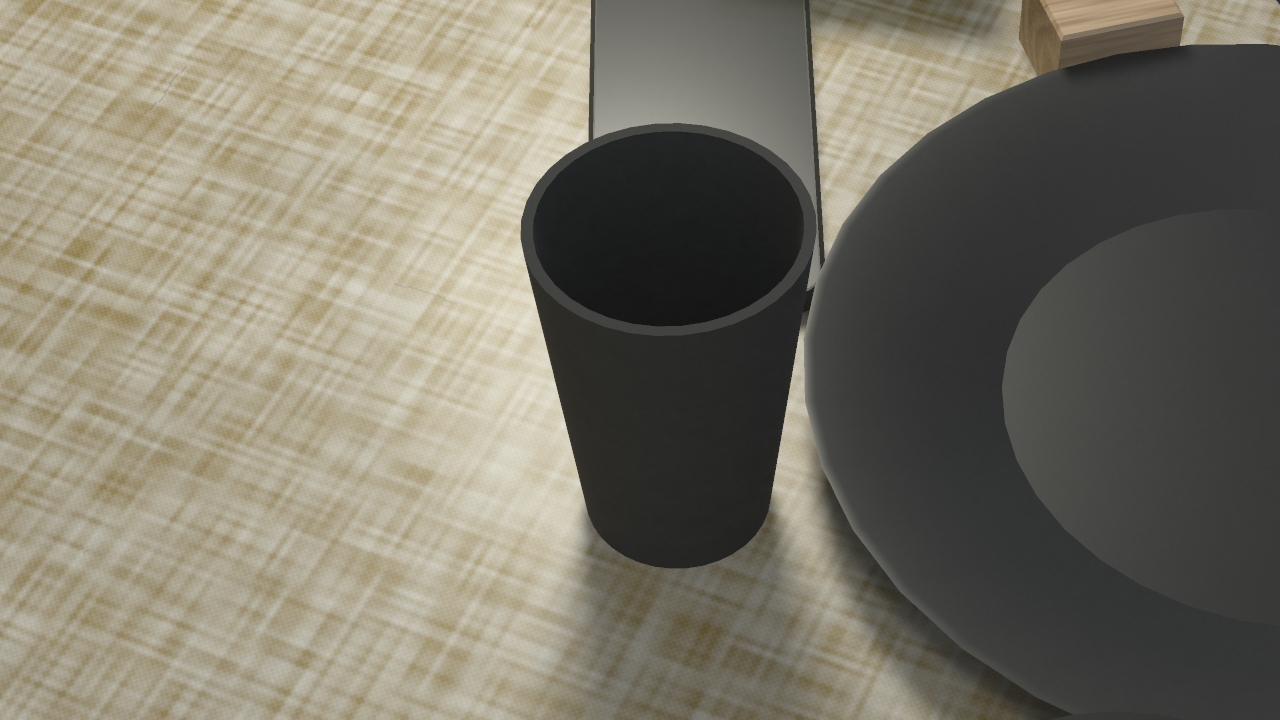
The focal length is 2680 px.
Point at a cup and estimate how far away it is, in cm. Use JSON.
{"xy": [672, 390], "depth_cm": 64.5}
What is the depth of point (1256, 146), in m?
0.796
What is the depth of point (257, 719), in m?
0.686
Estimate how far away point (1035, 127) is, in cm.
79.7
